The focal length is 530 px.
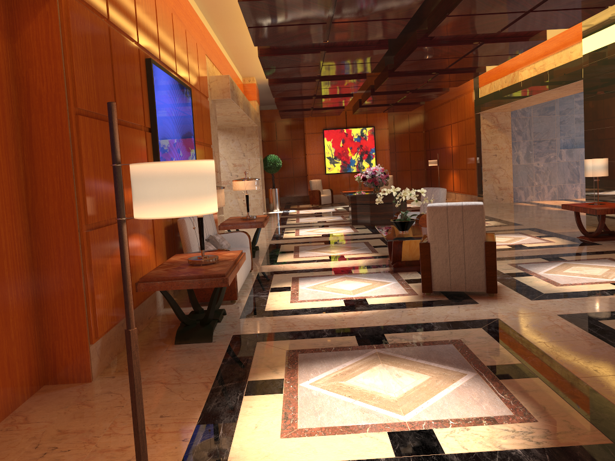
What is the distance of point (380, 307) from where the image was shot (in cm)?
516

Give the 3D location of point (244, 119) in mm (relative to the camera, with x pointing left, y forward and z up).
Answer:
(1603, 13465, 2280)

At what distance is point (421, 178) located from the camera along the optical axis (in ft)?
75.0

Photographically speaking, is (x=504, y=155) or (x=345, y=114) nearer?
(x=504, y=155)

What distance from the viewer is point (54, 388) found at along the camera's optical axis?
11.9 feet

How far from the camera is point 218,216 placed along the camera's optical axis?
971 centimetres

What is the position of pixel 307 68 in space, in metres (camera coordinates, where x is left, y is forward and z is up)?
(0.01, 10.05, 2.67)

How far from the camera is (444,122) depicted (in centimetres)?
1956

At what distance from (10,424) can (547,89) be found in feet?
37.3

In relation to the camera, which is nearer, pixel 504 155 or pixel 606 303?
pixel 606 303

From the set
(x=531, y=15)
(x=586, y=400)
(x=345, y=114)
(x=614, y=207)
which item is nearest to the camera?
(x=586, y=400)

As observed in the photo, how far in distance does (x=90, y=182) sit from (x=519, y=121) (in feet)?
48.5

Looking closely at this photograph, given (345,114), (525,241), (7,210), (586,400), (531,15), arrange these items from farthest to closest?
1. (345,114)
2. (525,241)
3. (531,15)
4. (7,210)
5. (586,400)

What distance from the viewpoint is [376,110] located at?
61.3ft

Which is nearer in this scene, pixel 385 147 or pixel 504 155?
pixel 504 155

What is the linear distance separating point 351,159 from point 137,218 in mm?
18903

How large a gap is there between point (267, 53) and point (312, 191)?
11185 millimetres

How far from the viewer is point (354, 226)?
482 inches

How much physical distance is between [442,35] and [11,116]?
6.40m

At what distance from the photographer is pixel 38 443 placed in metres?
2.86

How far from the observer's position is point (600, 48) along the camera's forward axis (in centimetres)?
930

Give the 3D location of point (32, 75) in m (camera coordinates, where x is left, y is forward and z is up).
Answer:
(1.82, 3.52, 0.89)

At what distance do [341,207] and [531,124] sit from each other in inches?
255
